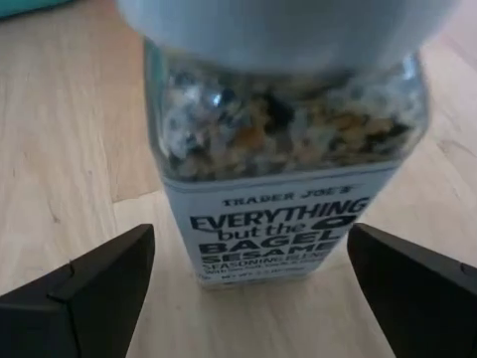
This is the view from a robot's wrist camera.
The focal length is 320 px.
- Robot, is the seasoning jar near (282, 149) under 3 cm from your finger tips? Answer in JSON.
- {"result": false}
